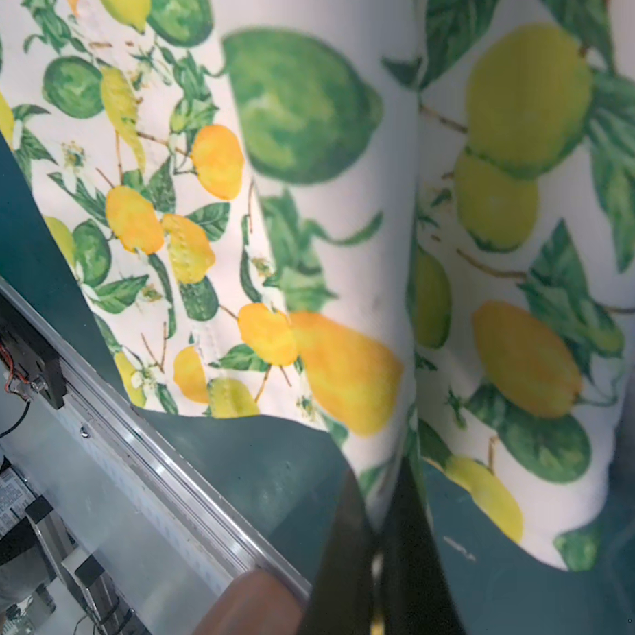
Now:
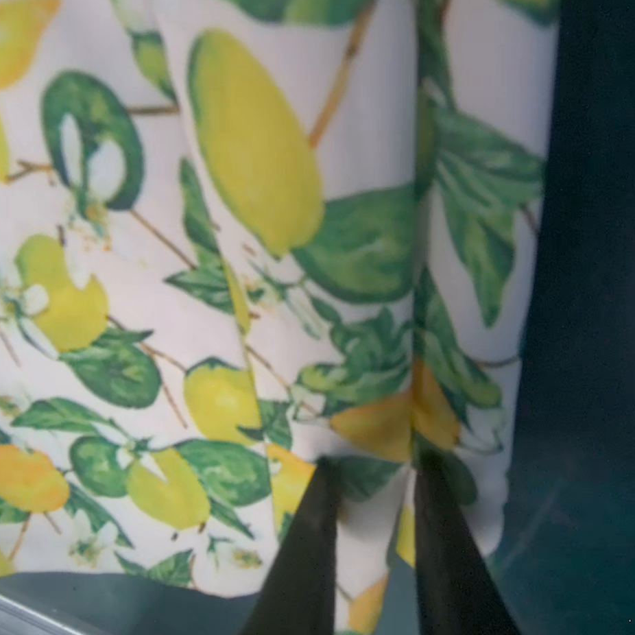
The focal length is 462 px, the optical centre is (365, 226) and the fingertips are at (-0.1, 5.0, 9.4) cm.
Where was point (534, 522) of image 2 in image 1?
out of view
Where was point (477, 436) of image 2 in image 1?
[596, 386]
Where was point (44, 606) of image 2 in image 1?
[219, 495]
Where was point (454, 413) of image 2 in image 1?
[577, 365]
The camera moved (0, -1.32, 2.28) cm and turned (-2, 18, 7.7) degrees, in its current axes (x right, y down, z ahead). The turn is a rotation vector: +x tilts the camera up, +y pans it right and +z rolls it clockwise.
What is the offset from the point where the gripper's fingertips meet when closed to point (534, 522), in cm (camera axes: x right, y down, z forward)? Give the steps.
Same point in image 1: out of view, so can't triangulate
Depth ≈ 10.2 cm
Right of the camera ≈ 3.7 cm
Down from the camera ≈ 6.1 cm
Offset = (right, down, depth) - fingertips = (3.7, 6.1, 10.2) - (-0.1, 5.0, 9.4) = (3.8, 1.1, 0.8) cm
Is that point where the fingertips would close? maybe
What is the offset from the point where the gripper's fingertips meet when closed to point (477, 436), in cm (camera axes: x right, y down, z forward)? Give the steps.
Same point in image 1: (596, 386)
Lens distortion: small
Without the rotation = (596, 386) rotated by (2, -18, -7.7) degrees = (449, 333)
Disparity in y = 333 - 436 = -103 px
Pixels from centre = 333 - 226 = 107 px
Depth = (focal length · move down - pixels from centre · move ahead) / disparity = (462 · (-1.32) - 107 · 2.28) / (-103) = (-609.84 - 243.96) / (-103) = -853.8 / (-103) = 8.3 cm
Right of the camera ≈ 2.0 cm
Down from the camera ≈ 3.5 cm
Offset = (right, down, depth) - fingertips = (2.0, 3.5, 8.3) - (-0.1, 5.0, 9.4) = (2.1, -1.5, -1.1) cm
Is that point where the fingertips would close? no
